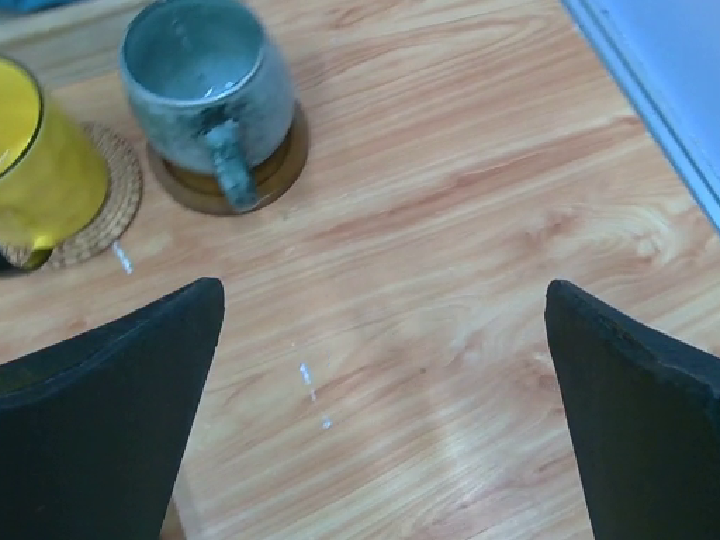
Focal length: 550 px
Please report the distance between the fingertips and the brown coaster located at (194,191). Measure in metres. 0.252 m
How far in the gripper's pointing direction does the yellow mug located at (33,172) lie beyond the fingertips, in metres? 0.122 m
The gripper needs to line up with the yellow mug located at (33,172); what side-to-side move does that take, in metres? left: 0.188 m
